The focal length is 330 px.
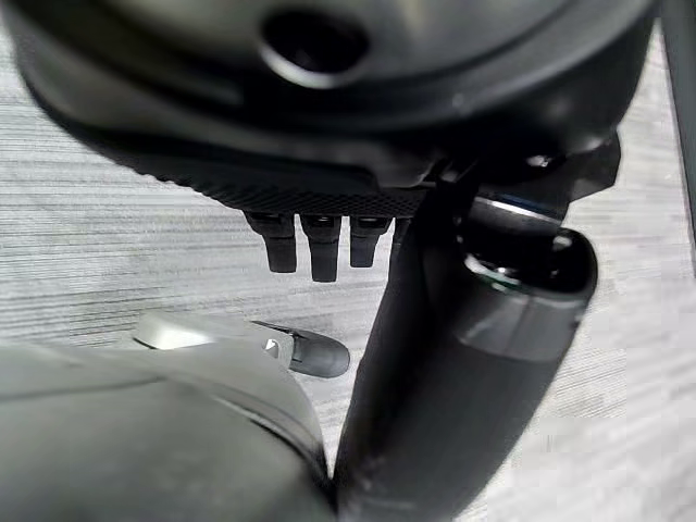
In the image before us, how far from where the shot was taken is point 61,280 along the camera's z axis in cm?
47.2

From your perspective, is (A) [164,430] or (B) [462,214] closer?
(B) [462,214]

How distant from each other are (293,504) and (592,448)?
3.449 feet

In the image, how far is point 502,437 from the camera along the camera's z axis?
0.199ft

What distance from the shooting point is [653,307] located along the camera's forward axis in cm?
99.1

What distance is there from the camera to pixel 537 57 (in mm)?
37

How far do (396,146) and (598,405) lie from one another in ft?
3.603

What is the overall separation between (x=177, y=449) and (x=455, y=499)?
0.096m

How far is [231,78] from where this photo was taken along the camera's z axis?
1.84 inches

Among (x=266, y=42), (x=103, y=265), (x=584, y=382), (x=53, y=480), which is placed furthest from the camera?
(x=584, y=382)

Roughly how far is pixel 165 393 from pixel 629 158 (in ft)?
4.124

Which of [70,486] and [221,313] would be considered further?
[221,313]

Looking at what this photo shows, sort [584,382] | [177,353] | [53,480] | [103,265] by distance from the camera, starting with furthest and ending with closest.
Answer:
[584,382] > [103,265] > [177,353] > [53,480]

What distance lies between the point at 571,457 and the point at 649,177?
0.851 meters

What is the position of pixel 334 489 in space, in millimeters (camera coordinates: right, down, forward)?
(-8, 62, 94)

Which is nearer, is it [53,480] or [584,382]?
[53,480]

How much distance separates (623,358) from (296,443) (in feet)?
3.705

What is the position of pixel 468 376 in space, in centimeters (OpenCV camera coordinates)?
(1.6, 1.6, 5.2)

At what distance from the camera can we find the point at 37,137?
0.462 m

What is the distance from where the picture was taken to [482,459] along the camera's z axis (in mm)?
62

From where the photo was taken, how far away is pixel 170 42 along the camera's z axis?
4.3 cm

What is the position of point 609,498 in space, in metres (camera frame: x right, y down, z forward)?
(0.663, 0.611, 0.881)

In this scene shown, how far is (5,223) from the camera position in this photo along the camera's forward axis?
0.451 meters
